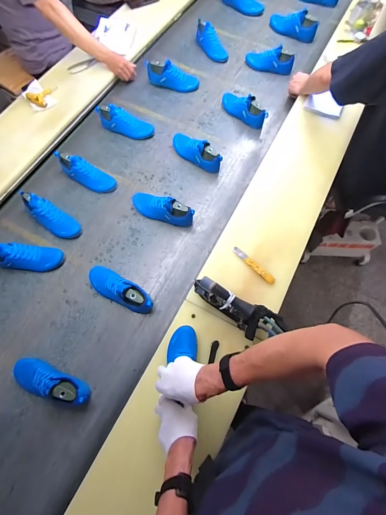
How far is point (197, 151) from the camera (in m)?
0.966
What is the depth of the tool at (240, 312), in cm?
73.1
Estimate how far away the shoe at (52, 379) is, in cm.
71.7
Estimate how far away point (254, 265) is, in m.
0.815
